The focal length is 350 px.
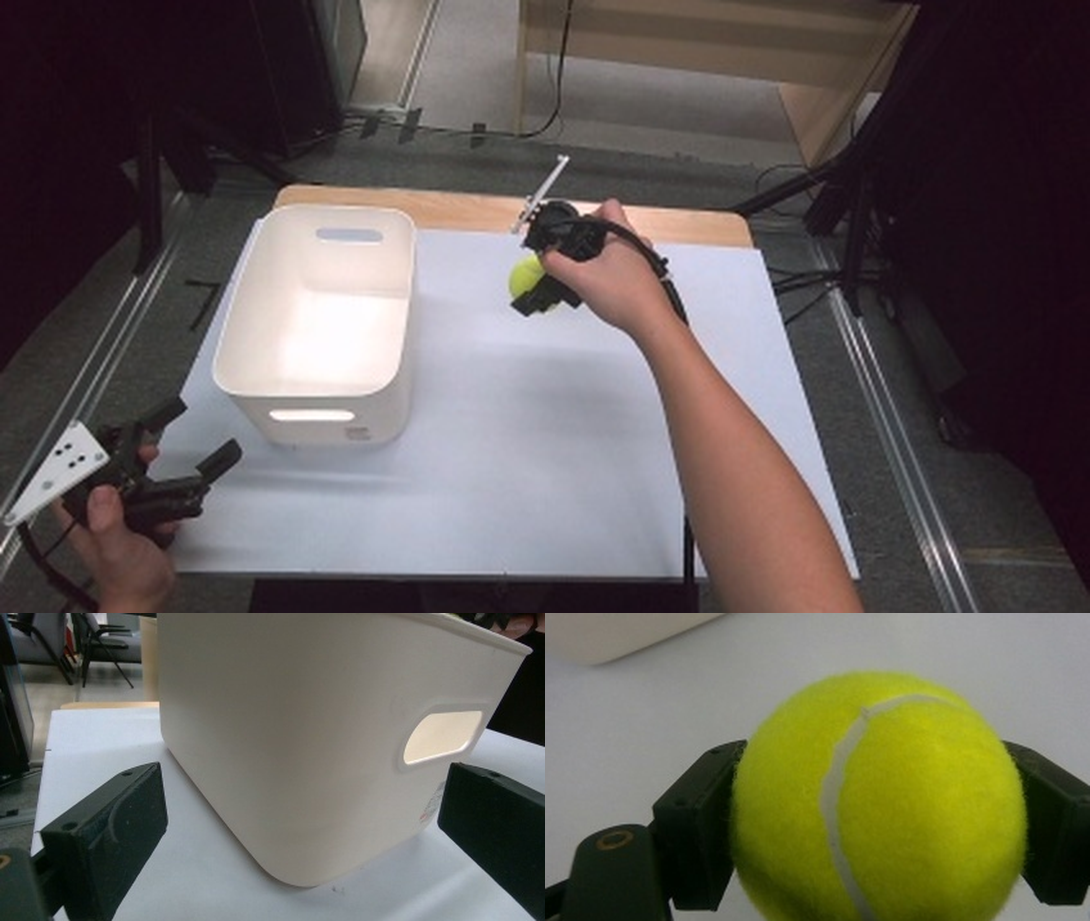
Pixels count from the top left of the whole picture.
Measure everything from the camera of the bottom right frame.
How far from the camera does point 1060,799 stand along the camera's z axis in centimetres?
7.1

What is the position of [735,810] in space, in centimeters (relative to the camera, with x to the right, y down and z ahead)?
(-1.8, 1.0, 8.0)

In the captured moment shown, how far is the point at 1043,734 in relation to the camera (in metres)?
0.234

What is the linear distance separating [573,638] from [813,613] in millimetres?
148

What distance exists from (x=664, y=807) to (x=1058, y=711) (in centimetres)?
26.2

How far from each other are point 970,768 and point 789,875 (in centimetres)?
4.1

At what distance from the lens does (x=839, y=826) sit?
0.064 metres

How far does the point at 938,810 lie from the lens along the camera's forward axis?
0.063 m

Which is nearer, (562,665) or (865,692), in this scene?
(865,692)

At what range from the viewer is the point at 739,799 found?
3.11 inches

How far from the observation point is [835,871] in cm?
6.4

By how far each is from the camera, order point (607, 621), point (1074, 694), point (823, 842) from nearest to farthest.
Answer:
point (823, 842), point (607, 621), point (1074, 694)

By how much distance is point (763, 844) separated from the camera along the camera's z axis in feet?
0.235

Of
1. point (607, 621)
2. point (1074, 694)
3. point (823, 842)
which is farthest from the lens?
point (1074, 694)

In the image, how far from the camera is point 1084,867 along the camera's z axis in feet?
0.238

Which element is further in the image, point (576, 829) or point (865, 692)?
point (576, 829)

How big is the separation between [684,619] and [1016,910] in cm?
29.4

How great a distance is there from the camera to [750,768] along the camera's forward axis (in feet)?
0.256

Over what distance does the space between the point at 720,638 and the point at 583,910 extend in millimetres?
229

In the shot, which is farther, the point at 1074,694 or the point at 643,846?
the point at 1074,694

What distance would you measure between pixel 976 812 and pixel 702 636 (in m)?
0.241

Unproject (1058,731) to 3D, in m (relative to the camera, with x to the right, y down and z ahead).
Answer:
(0.169, -0.025, 0.234)

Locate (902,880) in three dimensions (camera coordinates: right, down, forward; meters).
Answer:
(0.015, 0.020, 0.062)
